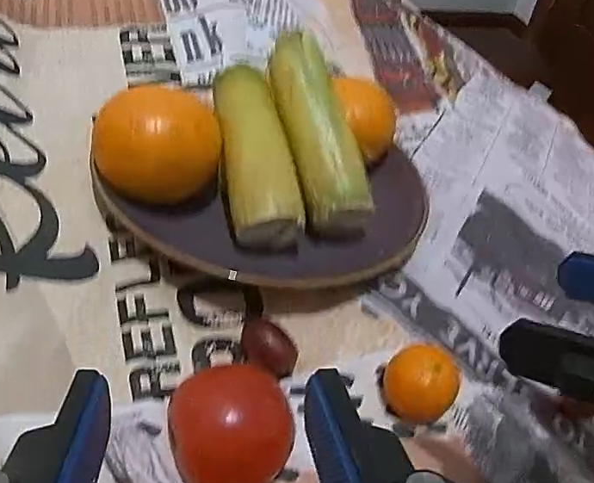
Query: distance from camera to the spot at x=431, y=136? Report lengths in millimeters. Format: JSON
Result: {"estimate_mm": 377}
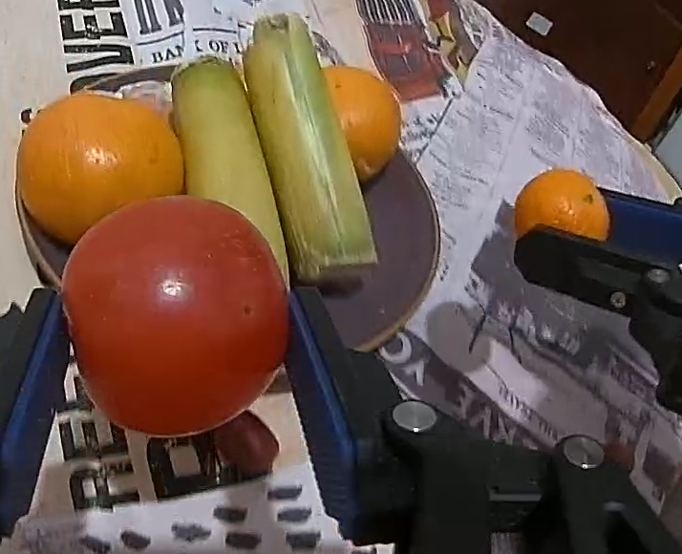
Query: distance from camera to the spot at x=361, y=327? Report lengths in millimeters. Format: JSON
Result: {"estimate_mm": 236}
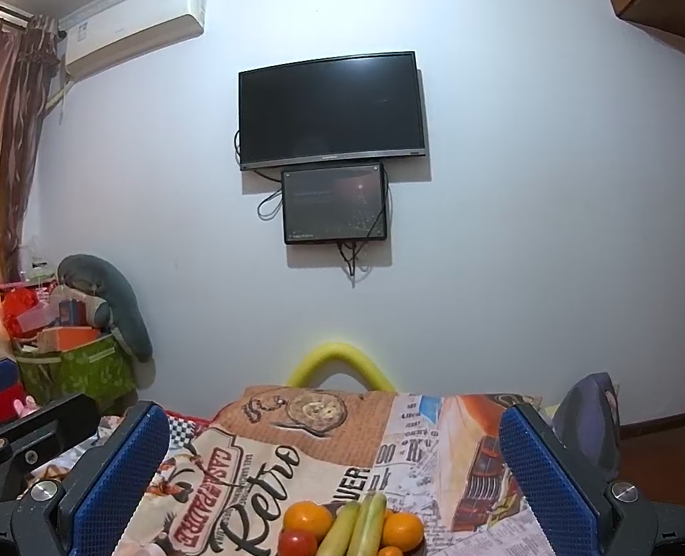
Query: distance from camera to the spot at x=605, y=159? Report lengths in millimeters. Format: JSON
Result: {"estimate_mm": 1357}
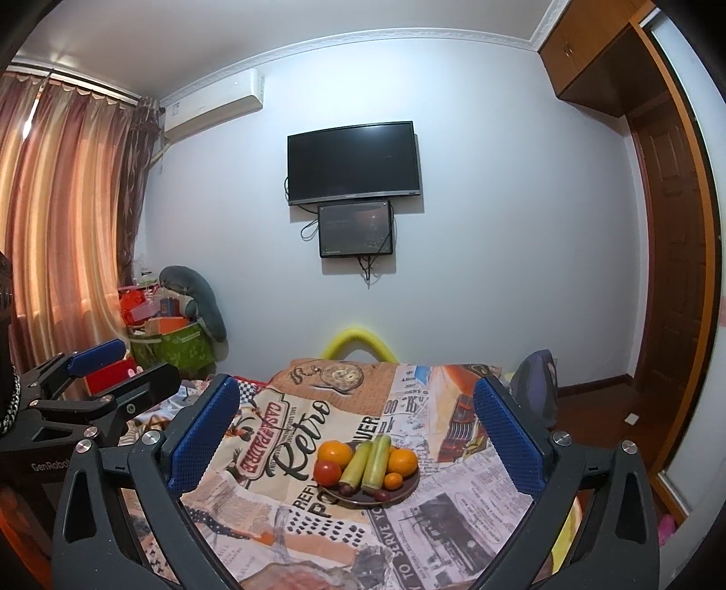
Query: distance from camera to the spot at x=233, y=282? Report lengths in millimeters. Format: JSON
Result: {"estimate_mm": 1690}
